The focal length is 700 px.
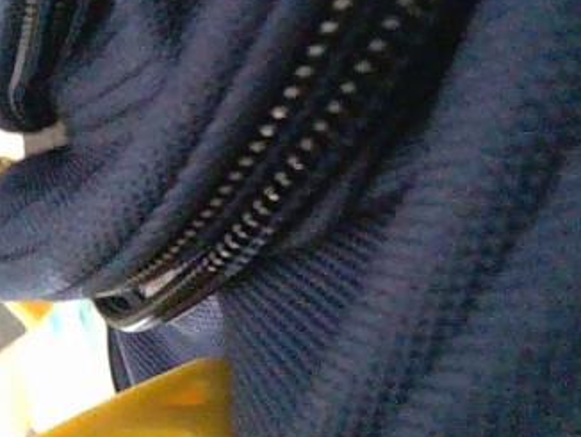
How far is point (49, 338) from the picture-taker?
2.176 ft

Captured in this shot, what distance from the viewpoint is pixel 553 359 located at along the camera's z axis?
5.7 centimetres

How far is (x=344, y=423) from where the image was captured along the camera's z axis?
63mm

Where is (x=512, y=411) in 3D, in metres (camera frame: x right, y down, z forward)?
(0.017, 0.015, 0.058)

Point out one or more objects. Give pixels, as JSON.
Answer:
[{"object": "zipper track", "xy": [343, 75]}]

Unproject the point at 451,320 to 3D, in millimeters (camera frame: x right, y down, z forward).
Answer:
(13, 8, 60)

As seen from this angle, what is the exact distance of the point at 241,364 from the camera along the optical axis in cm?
8.0

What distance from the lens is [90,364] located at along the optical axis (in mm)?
572

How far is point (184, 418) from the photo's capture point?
7.7cm

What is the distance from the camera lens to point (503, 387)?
57mm

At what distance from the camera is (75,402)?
0.63 meters
